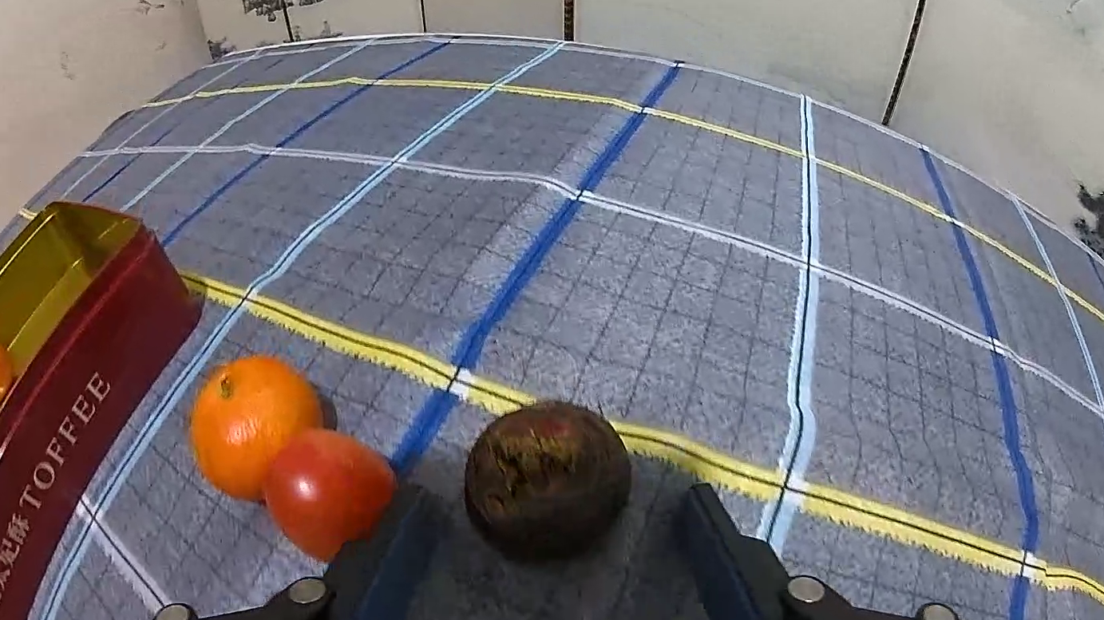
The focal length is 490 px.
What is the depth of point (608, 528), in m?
0.11
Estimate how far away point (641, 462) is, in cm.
13.2
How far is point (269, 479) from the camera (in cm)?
9.8
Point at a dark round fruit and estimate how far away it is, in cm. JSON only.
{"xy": [547, 479], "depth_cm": 10.5}
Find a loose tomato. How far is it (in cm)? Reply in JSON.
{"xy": [327, 491], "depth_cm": 9.7}
